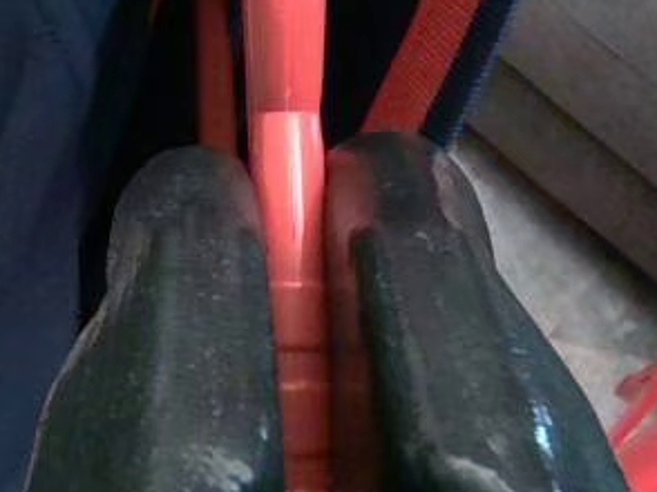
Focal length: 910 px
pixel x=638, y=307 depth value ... 1.31 m.
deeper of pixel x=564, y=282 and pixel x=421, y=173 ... Pixel x=564, y=282.
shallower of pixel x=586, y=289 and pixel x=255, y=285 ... Pixel x=255, y=285.
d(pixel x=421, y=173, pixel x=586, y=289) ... 1.27 m.
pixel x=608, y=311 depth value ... 1.30 m.
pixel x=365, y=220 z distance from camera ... 0.08 m.
